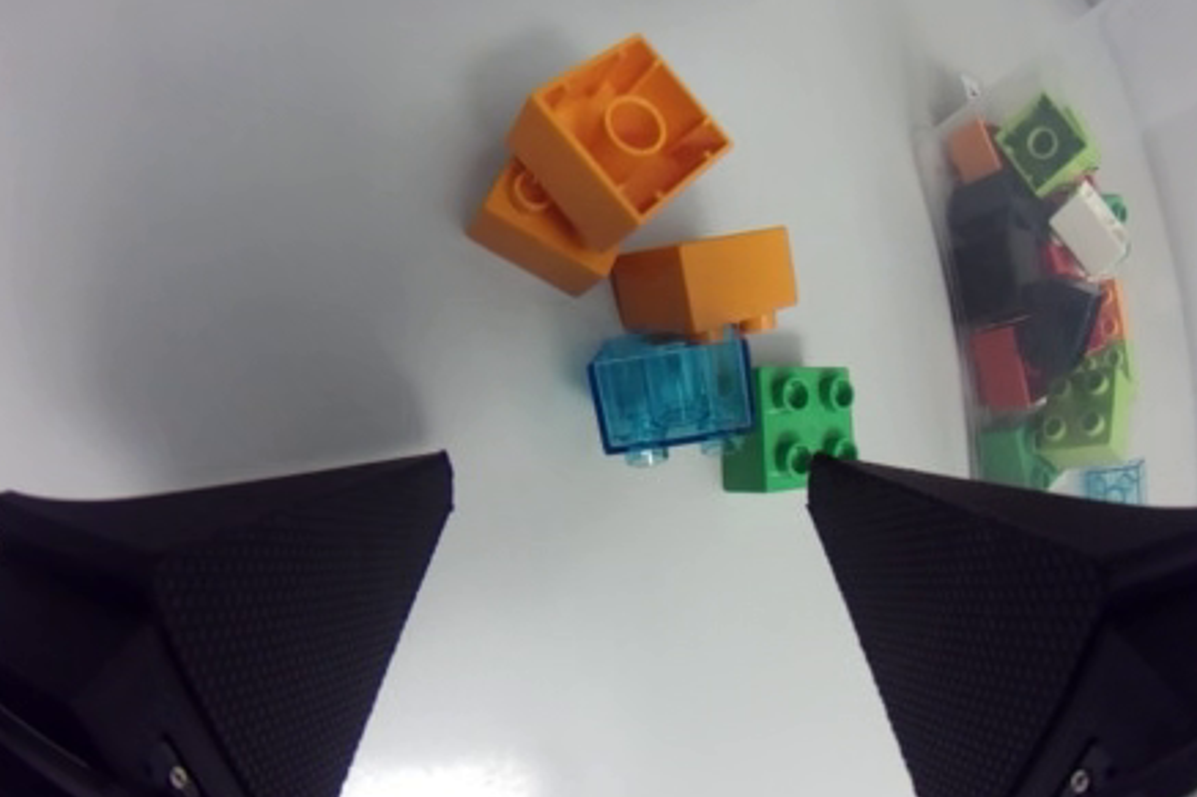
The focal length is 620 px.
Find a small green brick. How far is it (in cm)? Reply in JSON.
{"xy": [792, 428], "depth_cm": 15.2}
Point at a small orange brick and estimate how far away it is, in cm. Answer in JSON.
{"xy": [705, 280], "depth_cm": 13.2}
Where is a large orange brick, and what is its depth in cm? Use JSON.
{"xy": [612, 143], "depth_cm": 11.5}
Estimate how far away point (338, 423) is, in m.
0.122
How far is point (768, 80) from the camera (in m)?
0.203
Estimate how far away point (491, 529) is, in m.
0.132
